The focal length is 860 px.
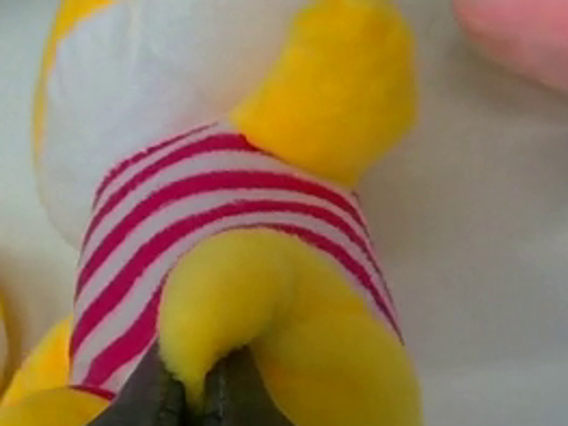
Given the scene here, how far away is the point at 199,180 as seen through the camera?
0.599ft

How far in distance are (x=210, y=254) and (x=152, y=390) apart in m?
0.03

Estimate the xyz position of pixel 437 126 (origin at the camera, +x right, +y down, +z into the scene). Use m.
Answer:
(0.050, -0.028, 0.283)

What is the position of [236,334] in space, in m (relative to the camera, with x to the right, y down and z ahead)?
(-0.007, 0.018, 0.124)

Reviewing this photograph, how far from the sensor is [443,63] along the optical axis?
0.28 metres

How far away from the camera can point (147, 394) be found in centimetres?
10.8

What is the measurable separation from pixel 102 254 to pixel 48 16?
0.661ft

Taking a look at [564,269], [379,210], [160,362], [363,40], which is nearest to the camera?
[160,362]

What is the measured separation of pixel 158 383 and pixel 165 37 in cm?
10.8

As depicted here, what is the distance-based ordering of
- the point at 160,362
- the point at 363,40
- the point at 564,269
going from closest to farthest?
the point at 160,362
the point at 363,40
the point at 564,269

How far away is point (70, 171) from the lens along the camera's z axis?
21.2 cm

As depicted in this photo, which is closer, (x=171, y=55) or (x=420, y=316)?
(x=171, y=55)

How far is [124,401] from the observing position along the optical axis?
4.15 inches

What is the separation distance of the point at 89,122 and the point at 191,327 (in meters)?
0.10

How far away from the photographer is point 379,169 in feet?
0.95

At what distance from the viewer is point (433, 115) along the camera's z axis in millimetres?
284

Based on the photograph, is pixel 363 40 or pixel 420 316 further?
pixel 420 316

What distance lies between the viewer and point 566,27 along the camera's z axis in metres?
0.23

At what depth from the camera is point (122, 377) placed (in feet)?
0.49

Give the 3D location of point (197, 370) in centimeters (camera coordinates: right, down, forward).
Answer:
(-1.2, 2.2, 11.8)

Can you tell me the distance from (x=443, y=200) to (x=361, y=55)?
103 millimetres

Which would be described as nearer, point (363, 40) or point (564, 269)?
point (363, 40)

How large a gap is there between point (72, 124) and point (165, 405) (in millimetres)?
120
